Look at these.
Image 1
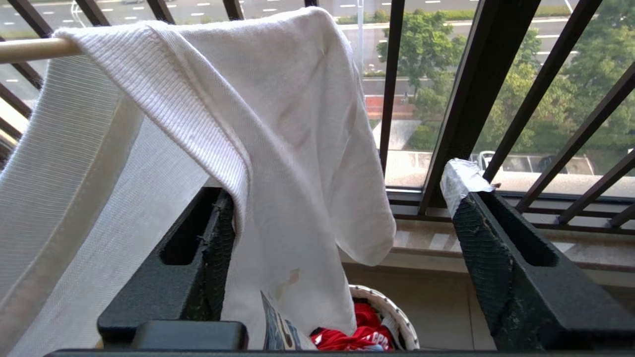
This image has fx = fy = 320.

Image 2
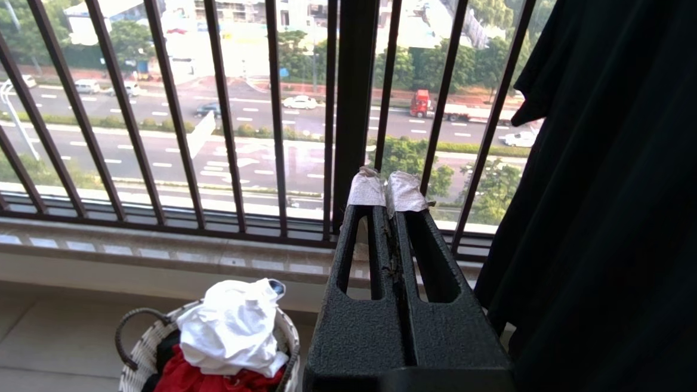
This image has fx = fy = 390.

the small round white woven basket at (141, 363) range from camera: 0.856 metres
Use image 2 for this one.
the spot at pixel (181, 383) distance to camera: 0.798 metres
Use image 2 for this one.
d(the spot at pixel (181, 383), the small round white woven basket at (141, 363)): 0.130 metres
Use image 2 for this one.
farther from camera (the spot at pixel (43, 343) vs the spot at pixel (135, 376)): the spot at pixel (43, 343)
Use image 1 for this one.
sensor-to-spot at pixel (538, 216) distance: 0.919 metres
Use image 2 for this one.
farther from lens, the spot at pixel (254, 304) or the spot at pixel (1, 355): the spot at pixel (1, 355)
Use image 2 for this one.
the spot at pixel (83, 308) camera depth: 1.353 metres
